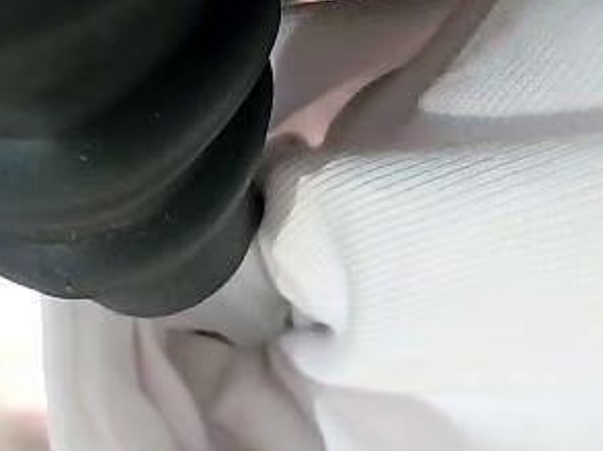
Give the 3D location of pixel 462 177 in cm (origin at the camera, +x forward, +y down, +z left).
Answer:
(7.1, -0.5, -1.7)

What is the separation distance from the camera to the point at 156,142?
62 millimetres

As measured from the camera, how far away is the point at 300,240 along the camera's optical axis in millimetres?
77

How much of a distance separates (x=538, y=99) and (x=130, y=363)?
68 millimetres

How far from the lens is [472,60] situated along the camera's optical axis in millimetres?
78

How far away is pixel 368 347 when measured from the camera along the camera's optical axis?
83 millimetres

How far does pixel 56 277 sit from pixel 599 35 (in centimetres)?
6.5

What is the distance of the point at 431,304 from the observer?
0.243 feet

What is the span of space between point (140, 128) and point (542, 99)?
0.04 meters

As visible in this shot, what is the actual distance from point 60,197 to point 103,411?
0.05m

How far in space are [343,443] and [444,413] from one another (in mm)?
16

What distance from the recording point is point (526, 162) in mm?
74

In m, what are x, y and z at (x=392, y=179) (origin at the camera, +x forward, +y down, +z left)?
(0.070, -0.005, -0.010)

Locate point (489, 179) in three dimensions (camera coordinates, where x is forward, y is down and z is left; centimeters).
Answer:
(7.2, -0.5, -2.0)

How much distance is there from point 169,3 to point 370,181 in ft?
0.08

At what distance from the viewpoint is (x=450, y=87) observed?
0.08m

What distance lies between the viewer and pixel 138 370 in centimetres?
10.1

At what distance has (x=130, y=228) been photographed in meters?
0.07
